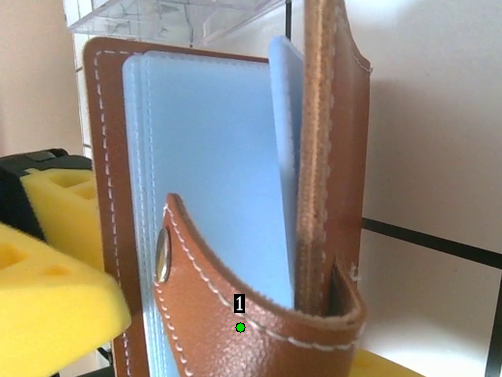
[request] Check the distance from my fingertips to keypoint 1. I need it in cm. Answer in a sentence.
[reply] Keypoint 1 lies roughly 4.5 cm from the fingertips.
